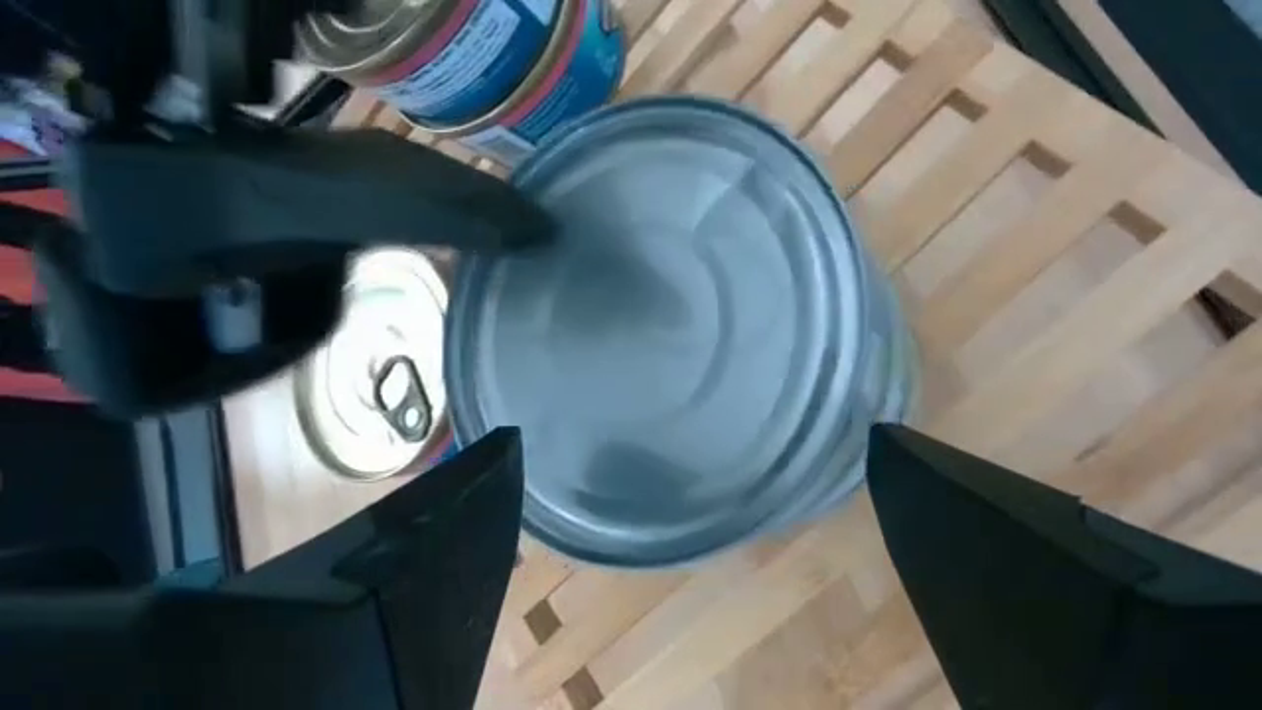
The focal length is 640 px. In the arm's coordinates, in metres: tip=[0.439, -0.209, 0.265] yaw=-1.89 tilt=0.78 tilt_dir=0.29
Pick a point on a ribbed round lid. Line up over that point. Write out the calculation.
Ribbed round lid: pixel (671, 324)
Spot straight below the gripper: (701, 466)
Error right in the image: about -0.004 m
Error up in the image: about 0.025 m
Image right, in the arm's axes = (cos(yaw), sin(yaw)) = (cos(-1.89), sin(-1.89)) = (-0.314, -0.949)
Image up, in the arm's axes = (-sin(yaw), cos(yaw)) = (0.949, -0.314)
Move = error right * image right + error up * image up = -0.004 * (-0.314, -0.949) + 0.025 * (0.949, -0.314) = (0.025, -0.004) m
Goal = tip + move = (0.439, -0.209) + (0.025, -0.004) = (0.464, -0.213) m
Length of the move = sqrt(0.025^2 + (-0.004)^2) = 0.025 m
Lined up before the move (within 0.02 m)? 0.025 >= 0.02, so no
